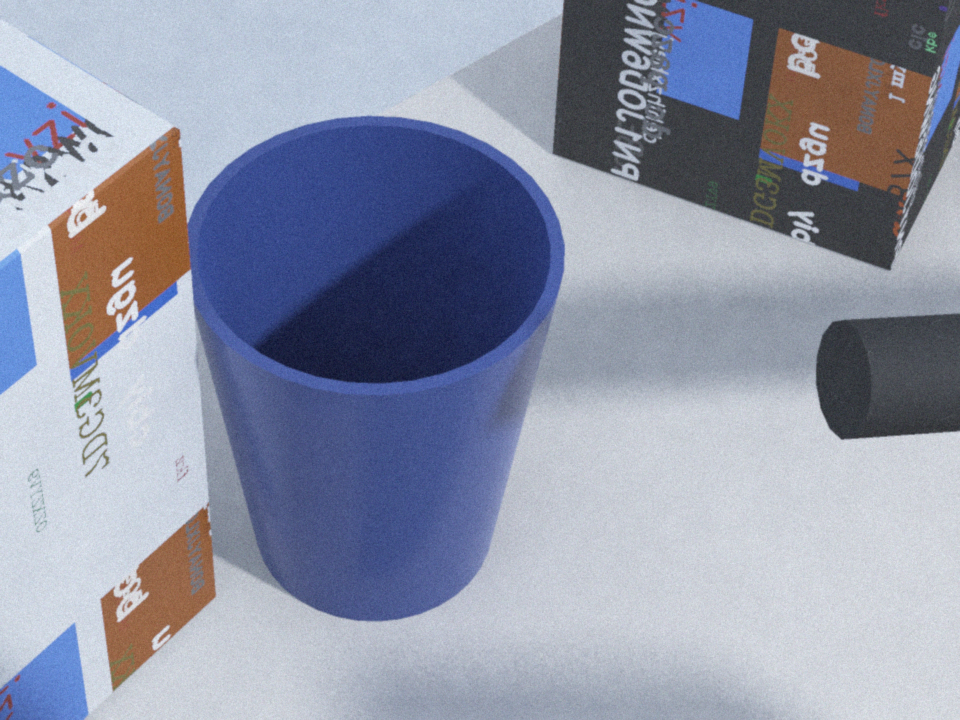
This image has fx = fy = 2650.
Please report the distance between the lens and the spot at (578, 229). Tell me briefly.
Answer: The spot at (578, 229) sits about 69 centimetres away.
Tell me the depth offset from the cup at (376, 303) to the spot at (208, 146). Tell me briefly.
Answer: Something like 123 centimetres.
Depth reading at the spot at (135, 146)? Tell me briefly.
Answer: 49 centimetres from the camera.
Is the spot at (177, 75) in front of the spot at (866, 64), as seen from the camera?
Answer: no
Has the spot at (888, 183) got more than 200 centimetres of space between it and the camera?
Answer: no
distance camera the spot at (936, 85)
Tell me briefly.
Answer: 64 centimetres or so.
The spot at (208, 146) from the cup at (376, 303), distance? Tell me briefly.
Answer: Around 125 centimetres.
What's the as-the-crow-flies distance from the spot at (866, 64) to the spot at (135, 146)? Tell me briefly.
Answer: The distance is about 22 centimetres.
